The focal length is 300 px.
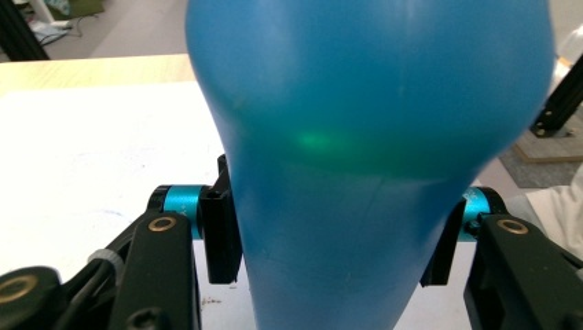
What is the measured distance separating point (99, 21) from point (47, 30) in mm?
330

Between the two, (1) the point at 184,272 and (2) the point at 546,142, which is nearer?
(1) the point at 184,272

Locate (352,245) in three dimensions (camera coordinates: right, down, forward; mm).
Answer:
(13, 17, 63)

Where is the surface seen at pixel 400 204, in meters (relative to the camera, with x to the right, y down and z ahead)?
(0.020, 0.007, 0.055)

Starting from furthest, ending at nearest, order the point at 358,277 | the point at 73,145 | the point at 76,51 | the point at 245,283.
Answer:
the point at 76,51 > the point at 73,145 > the point at 245,283 > the point at 358,277

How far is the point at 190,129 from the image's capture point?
1.043ft

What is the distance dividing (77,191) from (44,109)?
5.90 inches

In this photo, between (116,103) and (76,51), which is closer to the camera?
(116,103)

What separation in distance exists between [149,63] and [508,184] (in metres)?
1.091

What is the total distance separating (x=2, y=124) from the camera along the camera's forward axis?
1.049 feet

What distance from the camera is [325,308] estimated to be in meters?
0.080

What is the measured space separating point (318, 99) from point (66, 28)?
9.027 ft

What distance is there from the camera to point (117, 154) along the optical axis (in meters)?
0.292

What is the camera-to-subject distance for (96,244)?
226 millimetres

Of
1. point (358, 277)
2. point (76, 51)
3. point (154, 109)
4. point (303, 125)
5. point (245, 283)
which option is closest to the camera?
point (303, 125)

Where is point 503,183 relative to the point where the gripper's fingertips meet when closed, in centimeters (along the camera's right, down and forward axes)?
(69.4, 5.4, 86.8)

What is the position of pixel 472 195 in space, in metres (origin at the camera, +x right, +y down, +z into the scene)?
(0.052, 0.009, 0.085)

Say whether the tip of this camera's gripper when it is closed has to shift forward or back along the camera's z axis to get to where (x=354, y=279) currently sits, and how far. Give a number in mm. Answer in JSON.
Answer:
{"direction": "back", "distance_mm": 42}

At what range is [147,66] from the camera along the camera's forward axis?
0.422 m

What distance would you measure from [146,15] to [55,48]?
0.671 meters

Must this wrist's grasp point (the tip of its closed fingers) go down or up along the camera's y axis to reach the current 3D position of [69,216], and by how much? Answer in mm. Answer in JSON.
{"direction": "down", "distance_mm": 35}

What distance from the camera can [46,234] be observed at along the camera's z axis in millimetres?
231

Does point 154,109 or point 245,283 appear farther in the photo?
point 154,109

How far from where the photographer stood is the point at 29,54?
90.4 cm

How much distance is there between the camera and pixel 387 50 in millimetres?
45

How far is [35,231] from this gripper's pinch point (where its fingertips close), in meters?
0.246

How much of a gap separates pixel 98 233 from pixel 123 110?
16.2cm
